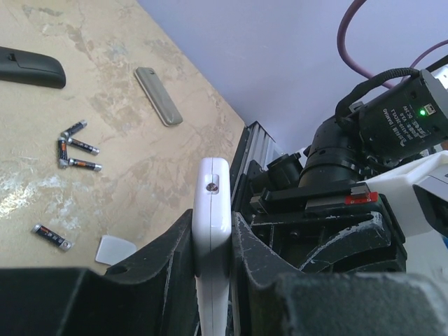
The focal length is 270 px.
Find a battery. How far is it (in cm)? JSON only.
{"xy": [52, 237], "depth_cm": 29.9}
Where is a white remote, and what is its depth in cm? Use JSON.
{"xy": [212, 216], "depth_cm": 11.3}
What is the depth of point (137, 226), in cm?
39.0
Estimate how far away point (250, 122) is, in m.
0.868
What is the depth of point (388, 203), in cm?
17.3
